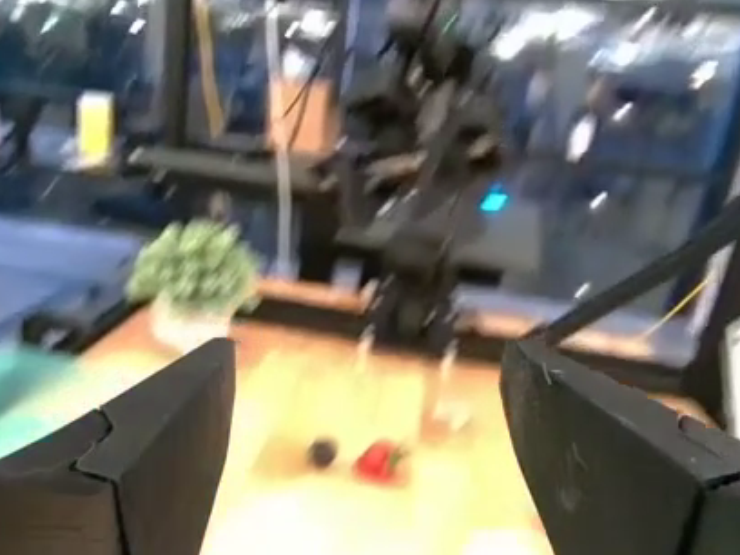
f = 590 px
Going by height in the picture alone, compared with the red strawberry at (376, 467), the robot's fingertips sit higher.
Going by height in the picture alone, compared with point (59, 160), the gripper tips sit lower.
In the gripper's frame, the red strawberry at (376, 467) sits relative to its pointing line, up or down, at 284 mm down.
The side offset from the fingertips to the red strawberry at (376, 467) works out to 39 mm to the right.
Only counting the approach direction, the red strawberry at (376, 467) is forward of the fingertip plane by 326 mm.
